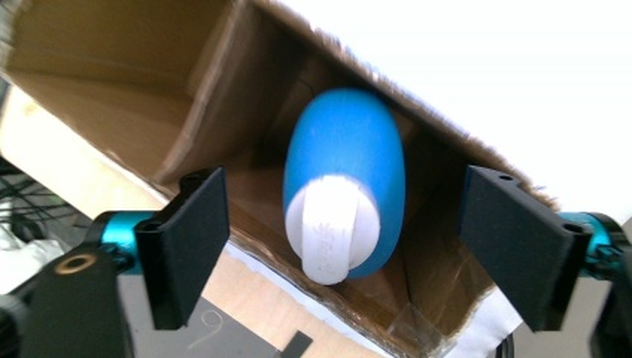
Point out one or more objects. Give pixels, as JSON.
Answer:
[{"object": "blue bottle", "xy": [343, 175]}]

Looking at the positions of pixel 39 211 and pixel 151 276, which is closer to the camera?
pixel 151 276

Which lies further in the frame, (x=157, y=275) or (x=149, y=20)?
(x=149, y=20)

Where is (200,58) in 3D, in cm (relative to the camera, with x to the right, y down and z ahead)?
(-10.9, -11.3, 30.4)

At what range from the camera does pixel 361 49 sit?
0.899 ft

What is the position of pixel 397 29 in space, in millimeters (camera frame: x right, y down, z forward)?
(67, -124, 266)

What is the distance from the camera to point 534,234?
7.3cm

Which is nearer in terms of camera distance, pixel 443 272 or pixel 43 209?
pixel 443 272

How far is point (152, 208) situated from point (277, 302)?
0.178 m

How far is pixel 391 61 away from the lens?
27.2cm

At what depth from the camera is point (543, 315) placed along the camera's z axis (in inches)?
2.82

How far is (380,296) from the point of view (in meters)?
0.180

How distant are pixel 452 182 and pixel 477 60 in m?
0.102

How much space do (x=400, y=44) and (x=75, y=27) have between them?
22.4cm

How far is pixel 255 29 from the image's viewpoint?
0.148 meters

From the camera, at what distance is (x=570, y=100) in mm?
254

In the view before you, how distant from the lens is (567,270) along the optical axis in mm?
67

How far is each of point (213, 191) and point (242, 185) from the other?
128 mm
